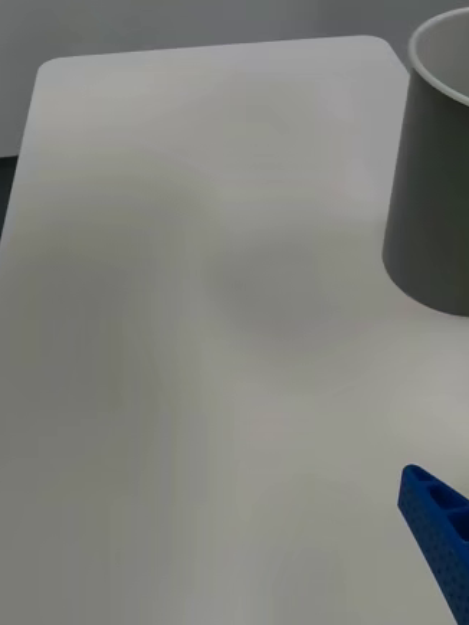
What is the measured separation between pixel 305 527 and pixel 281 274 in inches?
10.40

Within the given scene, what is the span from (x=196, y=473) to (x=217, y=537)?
0.053 meters

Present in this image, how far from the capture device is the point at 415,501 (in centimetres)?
16.4

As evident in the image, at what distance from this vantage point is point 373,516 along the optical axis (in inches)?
17.23

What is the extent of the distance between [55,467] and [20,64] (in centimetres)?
157.6

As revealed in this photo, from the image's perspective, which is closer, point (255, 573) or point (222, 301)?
point (255, 573)

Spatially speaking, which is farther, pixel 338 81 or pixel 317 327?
pixel 338 81

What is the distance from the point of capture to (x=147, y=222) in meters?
0.637

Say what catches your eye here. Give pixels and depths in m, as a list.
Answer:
- gray bin [466, 185]: 0.464 m

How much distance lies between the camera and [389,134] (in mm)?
785

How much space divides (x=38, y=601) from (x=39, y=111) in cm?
65.0

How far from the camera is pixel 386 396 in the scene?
50.8 cm

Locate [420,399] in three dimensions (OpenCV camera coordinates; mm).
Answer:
(164, 77, 509)

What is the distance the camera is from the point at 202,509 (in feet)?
1.397

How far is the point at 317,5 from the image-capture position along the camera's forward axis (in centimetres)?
175.1

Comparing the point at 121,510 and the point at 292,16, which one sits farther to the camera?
the point at 292,16

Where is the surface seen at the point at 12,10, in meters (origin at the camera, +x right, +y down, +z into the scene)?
(-0.615, -0.837, 1.530)

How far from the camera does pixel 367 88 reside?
86.2 centimetres
